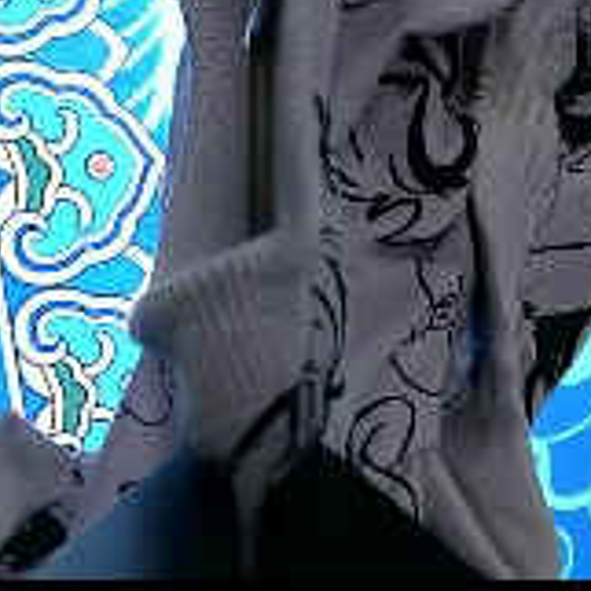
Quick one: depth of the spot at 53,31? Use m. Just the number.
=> 0.384
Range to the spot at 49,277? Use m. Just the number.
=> 0.392
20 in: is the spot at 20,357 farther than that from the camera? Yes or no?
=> no
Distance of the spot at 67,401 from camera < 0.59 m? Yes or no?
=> yes
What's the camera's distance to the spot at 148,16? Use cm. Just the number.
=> 39.1
